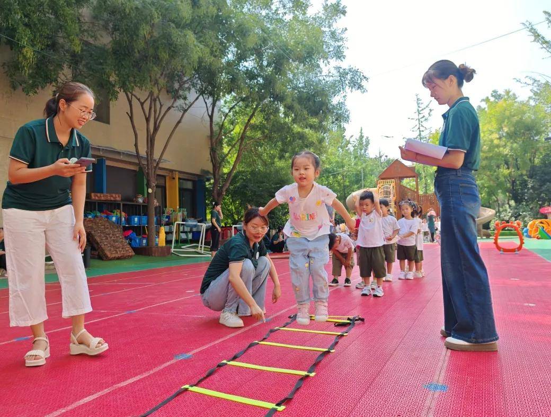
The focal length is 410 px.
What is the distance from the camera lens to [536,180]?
100ft

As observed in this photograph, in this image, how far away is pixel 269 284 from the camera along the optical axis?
6652 mm

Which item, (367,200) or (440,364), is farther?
(367,200)

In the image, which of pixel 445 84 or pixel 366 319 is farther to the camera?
pixel 366 319

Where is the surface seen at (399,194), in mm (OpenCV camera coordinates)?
(8005, -891, 26828)

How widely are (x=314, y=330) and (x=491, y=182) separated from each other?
32360mm

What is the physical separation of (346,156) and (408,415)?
40498mm

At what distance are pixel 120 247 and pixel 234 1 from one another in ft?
26.3

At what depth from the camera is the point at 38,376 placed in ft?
8.02

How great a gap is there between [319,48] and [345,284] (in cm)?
1105

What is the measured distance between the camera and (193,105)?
1928 cm

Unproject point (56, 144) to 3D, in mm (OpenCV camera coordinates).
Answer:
(-1432, -416, 2711)

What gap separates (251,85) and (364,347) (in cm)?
1236

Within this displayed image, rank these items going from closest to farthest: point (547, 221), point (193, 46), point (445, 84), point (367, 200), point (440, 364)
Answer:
point (440, 364)
point (445, 84)
point (367, 200)
point (193, 46)
point (547, 221)

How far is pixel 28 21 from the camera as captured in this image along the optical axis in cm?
877

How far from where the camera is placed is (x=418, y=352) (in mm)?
2746

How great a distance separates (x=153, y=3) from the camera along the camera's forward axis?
9992 mm

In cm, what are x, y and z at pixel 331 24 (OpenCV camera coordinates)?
(226, -746, 1677)

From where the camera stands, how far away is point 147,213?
15.5 metres

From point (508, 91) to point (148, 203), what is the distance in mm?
33342

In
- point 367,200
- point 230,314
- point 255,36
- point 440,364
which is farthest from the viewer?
point 255,36

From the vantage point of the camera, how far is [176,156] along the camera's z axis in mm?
18406

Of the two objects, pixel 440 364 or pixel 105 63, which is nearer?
pixel 440 364
